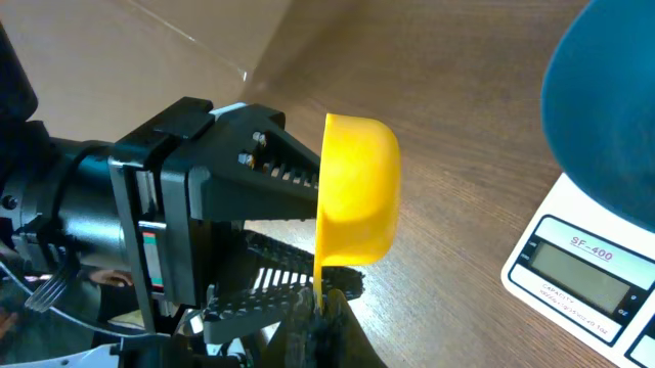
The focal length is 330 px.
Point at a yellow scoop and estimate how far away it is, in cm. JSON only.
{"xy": [360, 156], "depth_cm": 9.4}
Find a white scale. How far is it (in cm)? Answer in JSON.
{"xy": [578, 270], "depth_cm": 21.3}
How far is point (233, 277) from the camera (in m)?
0.168
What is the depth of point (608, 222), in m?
0.208
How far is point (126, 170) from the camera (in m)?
0.112
